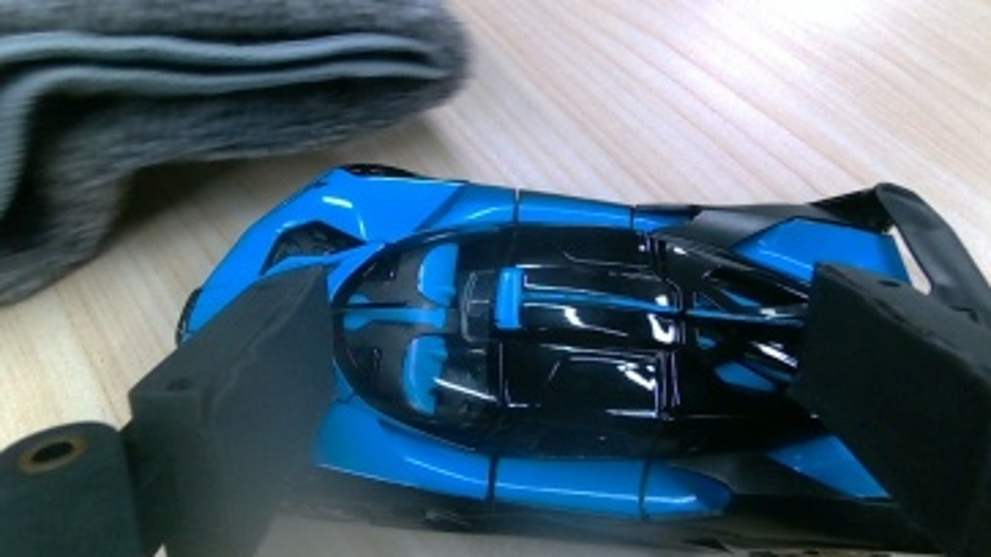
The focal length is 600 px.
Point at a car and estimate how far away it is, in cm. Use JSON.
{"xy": [566, 331], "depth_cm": 9.7}
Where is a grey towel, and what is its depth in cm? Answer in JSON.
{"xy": [140, 50], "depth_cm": 10.6}
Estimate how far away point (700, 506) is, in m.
0.093
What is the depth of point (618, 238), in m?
0.115
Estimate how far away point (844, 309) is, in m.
0.078
